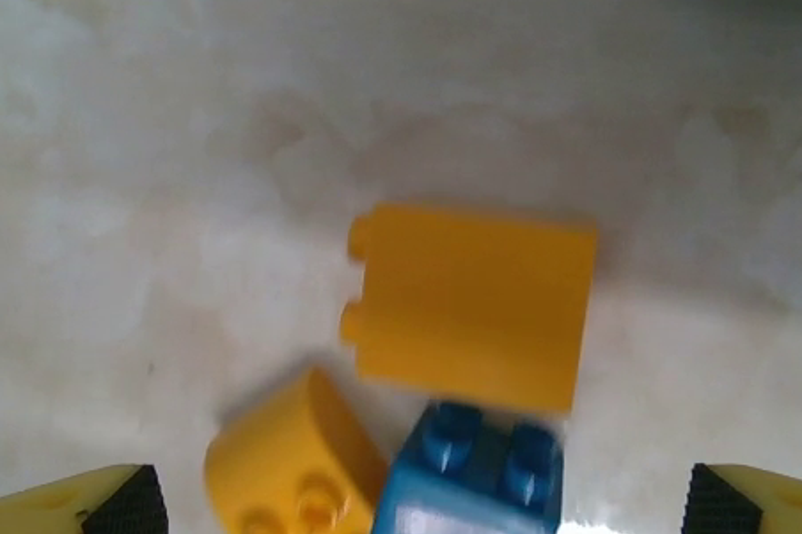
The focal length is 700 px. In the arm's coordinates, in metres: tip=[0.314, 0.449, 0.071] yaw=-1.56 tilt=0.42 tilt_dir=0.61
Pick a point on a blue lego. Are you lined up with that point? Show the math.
Blue lego: pixel (467, 504)
Where the gripper would land: (466, 423)
Gap right in the image: about 0.000 m
Gap up in the image: about -0.015 m
Image right, in the arm's axes = (cos(yaw), sin(yaw)) = (cos(-1.56), sin(-1.56)) = (0.011, -1.000)
Image up, in the arm's axes = (-sin(yaw), cos(yaw)) = (1.000, 0.011)
Move = gap right * image right + gap up * image up = 0.000 * (0.011, -1.000) + (-0.015) * (1.000, 0.011) = (-0.015, 0.000) m
Goal = tip + move = (0.314, 0.449) + (-0.015, 0.000) = (0.299, 0.449) m
Distance to move = sqrt((-0.015)^2 + 0.000^2) = 0.015 m
Lined up (within 0.02 m)? 0.015 < 0.02, so yes
